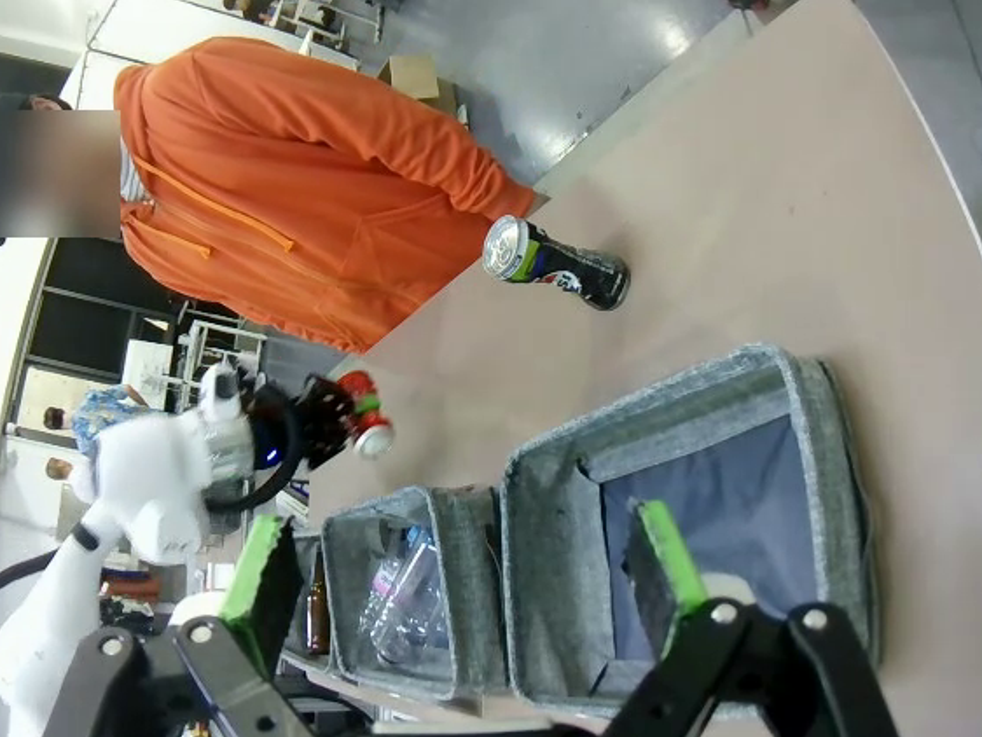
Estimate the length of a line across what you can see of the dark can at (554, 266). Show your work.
True size ≈ 14.0 cm
Edge pixels: (486, 239), (624, 295)
Size in the image = √((624 − 486)² + (295 − 239)²) = 149 px
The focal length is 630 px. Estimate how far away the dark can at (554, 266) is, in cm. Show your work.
Distance = focal length × true size ÷ size in the image = 630 × 14.0 ÷ 149 = 59.2 cm
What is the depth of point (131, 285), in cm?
592.7
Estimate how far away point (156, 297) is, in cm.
604.2
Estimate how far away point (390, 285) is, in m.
1.02
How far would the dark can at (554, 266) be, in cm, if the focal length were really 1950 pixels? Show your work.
Distance = focal length × true size ÷ size in the image = 1950 × 14.0 ÷ 149 = 183.2 cm
